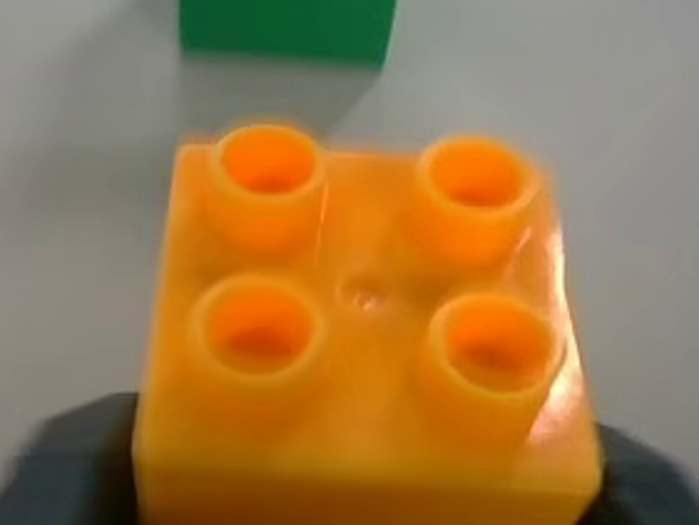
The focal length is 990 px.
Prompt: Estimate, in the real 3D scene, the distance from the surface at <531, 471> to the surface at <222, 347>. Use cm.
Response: 2.5 cm or so.

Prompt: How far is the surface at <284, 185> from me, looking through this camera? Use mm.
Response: The surface at <284, 185> sits about 90 mm away.

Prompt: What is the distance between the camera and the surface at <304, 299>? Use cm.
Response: Depth: 7.5 cm.

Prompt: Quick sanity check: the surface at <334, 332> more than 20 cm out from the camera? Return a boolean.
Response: False

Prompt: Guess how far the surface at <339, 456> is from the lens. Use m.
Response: Around 0.072 m.

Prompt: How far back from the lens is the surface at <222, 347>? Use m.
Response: Close to 0.075 m.

